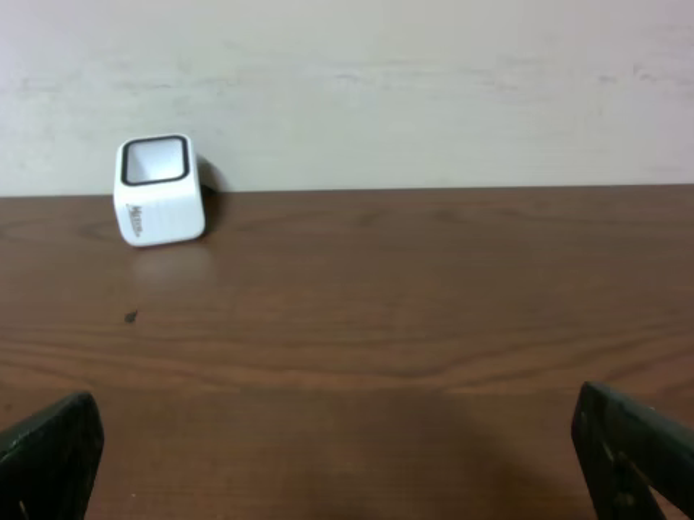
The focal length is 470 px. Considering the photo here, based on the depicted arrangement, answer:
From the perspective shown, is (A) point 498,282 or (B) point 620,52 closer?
(A) point 498,282

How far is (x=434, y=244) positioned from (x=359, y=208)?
4.56 inches

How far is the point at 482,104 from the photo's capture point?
53.9 centimetres

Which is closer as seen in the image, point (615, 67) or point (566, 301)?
point (566, 301)

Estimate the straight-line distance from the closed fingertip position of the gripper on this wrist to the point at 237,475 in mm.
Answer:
197

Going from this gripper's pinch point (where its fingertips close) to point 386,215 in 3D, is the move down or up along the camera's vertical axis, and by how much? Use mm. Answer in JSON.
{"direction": "up", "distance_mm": 85}

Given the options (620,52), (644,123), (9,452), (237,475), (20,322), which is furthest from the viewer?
(644,123)

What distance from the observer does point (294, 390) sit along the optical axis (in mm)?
316

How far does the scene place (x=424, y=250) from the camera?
46.8 centimetres

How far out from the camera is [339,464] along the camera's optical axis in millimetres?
267

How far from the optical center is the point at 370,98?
0.540 meters

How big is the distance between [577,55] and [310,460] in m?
0.490

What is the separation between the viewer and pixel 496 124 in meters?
0.550

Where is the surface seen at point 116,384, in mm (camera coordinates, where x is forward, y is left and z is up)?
(322, 162, -88)

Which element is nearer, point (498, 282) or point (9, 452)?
point (9, 452)

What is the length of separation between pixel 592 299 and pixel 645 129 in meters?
0.276

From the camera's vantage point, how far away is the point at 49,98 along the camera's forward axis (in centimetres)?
55.5

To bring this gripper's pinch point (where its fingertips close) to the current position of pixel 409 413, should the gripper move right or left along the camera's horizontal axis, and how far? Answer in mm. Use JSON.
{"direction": "right", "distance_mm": 43}

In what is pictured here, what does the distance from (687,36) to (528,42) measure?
0.524 ft

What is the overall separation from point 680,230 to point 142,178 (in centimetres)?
55.7

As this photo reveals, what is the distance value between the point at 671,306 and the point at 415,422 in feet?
0.800

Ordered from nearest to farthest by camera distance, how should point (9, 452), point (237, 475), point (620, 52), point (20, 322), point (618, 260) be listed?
point (9, 452), point (237, 475), point (20, 322), point (618, 260), point (620, 52)

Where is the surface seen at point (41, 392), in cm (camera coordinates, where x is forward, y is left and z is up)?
(31.8, 21.4, -9.3)

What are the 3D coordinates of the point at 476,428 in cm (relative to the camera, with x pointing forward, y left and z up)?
(28.8, -7.8, -10.2)

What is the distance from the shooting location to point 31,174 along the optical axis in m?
0.609

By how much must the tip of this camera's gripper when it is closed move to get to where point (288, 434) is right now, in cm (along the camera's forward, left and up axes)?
(19.1, 3.2, -7.2)

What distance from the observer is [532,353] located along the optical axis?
342 mm
